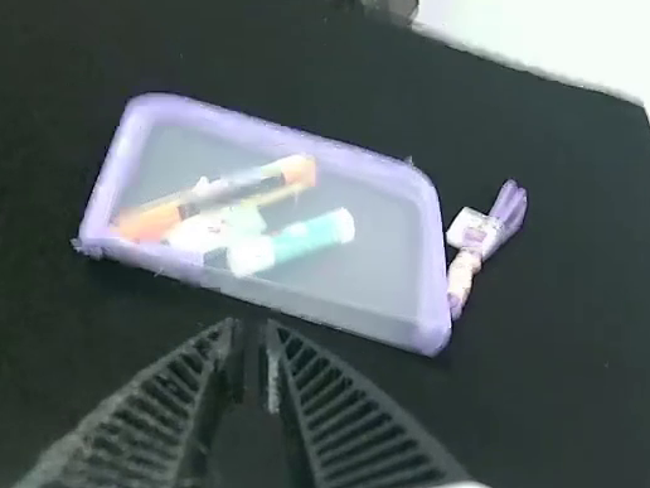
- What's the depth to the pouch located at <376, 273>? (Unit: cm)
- 35.4 cm, roughly.
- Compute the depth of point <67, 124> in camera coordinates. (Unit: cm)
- Depth: 32.2 cm.
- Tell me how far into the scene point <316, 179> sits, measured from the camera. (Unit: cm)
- Point <316, 179> sits about 36.9 cm away.
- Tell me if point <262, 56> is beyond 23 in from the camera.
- No.
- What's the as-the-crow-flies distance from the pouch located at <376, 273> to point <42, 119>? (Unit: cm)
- approx 21.5 cm
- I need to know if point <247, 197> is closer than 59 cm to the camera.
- Yes.
